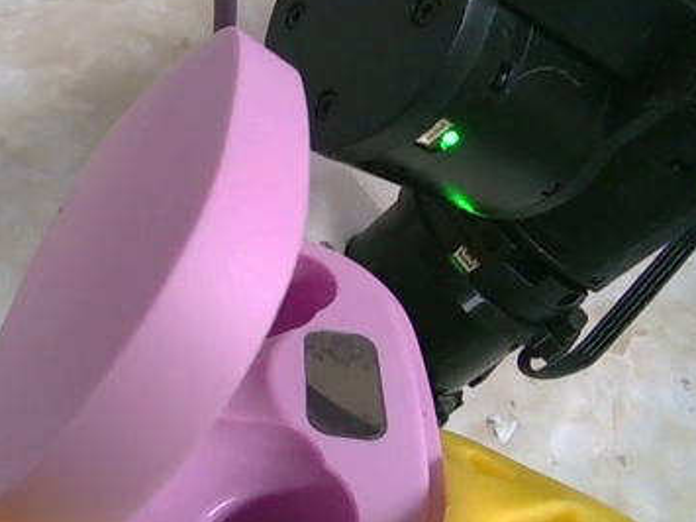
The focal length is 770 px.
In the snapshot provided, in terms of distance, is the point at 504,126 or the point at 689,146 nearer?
the point at 504,126

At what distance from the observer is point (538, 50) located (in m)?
0.147

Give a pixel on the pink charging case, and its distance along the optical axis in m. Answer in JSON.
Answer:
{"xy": [297, 499], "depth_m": 0.077}

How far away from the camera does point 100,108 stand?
385 mm

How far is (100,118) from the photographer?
1.252ft

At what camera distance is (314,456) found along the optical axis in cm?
7.6

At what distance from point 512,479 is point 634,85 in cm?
10.7

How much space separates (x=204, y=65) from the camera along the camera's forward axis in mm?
74

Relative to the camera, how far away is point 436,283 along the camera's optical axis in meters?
0.218

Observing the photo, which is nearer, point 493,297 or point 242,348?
point 242,348

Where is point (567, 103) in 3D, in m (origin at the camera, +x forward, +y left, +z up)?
(0.157, -0.043, 0.031)

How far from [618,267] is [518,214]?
4.4cm

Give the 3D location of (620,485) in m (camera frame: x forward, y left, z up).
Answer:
(0.378, -0.121, -0.101)

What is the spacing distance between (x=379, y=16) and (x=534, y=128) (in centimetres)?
3.7

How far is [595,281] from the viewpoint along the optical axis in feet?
0.701

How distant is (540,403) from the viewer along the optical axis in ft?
1.270

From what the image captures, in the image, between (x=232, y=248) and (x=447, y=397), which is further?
(x=447, y=397)

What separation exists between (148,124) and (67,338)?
0.028 m
